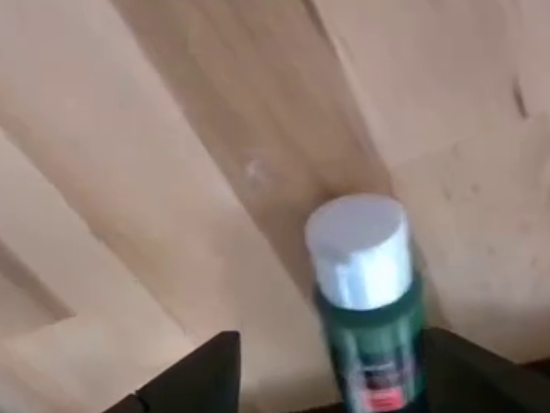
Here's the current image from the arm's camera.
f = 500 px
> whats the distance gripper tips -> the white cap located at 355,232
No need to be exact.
I estimate 4cm.
